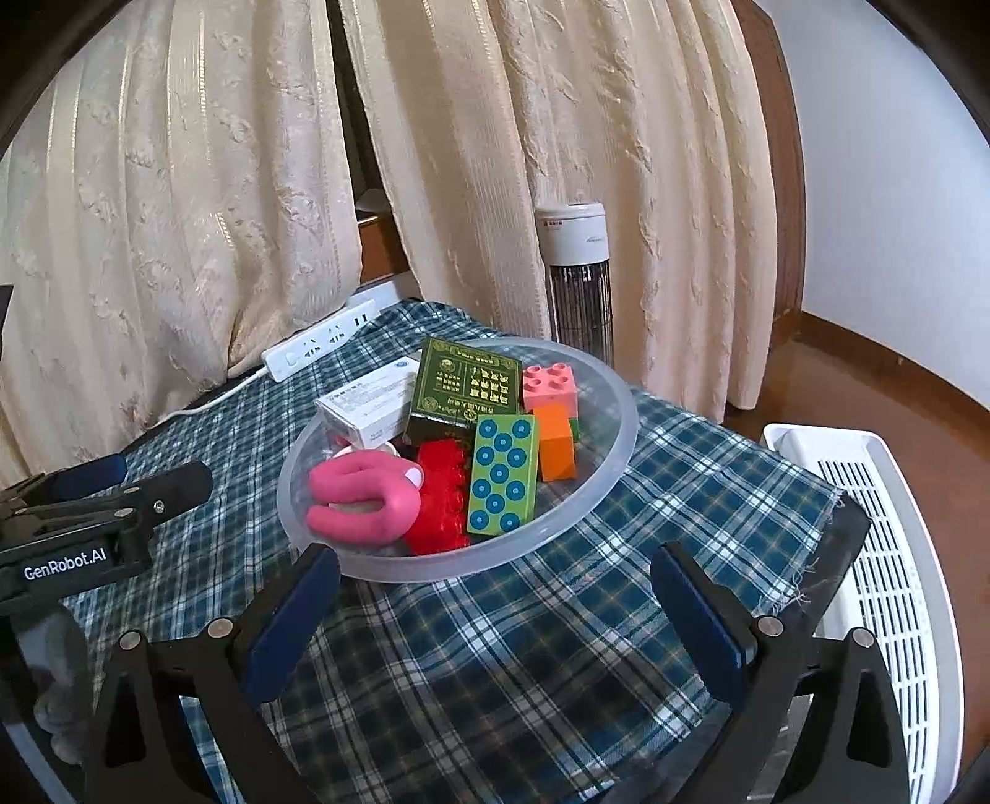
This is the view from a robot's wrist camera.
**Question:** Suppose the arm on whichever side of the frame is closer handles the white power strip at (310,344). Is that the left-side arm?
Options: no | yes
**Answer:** yes

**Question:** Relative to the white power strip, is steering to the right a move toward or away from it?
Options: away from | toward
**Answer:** away from

